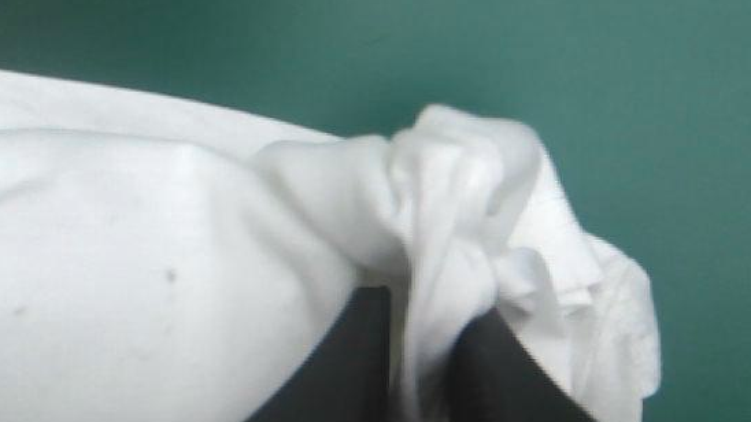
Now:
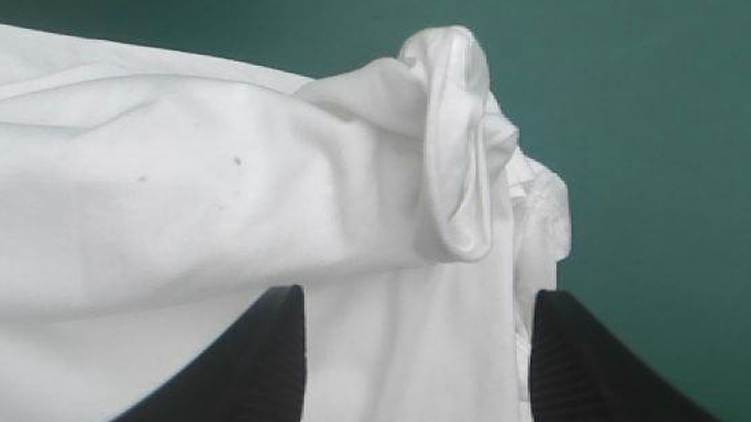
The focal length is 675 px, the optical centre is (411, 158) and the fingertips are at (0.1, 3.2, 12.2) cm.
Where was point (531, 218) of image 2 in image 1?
[603, 334]
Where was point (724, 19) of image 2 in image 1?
out of view
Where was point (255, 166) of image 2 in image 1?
[197, 285]
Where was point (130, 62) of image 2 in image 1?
[37, 101]
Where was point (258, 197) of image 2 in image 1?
[199, 339]
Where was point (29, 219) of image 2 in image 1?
out of view
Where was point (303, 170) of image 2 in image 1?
[265, 296]
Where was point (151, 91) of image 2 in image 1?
[48, 161]
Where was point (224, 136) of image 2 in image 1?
[152, 235]
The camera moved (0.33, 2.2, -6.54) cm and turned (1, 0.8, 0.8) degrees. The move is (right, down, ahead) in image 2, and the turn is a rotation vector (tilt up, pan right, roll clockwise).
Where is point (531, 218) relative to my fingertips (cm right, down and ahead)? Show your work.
Match in image 1: (603, 334)
Lens distortion: small
Corrected for the turn = (603, 334) rotated by (-1, -0.8, -0.8) degrees = (596, 343)
Parallax in y = 343 - 218 = 125 px
Pixels from centre = 343 - 158 = 185 px
Depth = (focal length × move down - pixels from centre × move ahead) / parallax = (675 × 2.2 - 185 × (-6.54)) / 125 = (1485 - (-1209.9)) / 125 = 2694.9 / 125 = 21.6 cm
Right of the camera = (x - centre x) × depth / focal length = (531 - 411) × 21.6 / 675 = 3.8 cm
Down from the camera = (y - centre y) × depth / focal length = (218 - 158) × 21.6 / 675 = 1.9 cm
From the fingertips = (right, down, depth) - fingertips = (3.8, 1.9, 21.6) - (0.1, 3.2, 12.2) = (3.7, -1.3, 9.4) cm
Between the fingers? no
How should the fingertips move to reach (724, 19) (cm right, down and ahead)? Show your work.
Match in image 1: out of view, so can't triangulate
Depth by eye ≈ 23.2 cm
Right of the camera ≈ 10.6 cm
Down from the camera ≈ -4.7 cm
From the fingertips = (right, down, depth) - fingertips = (10.6, -4.7, 23.2) - (0.1, 3.2, 12.2) = (10.5, -7.9, 11.0) cm
Between the fingers? no
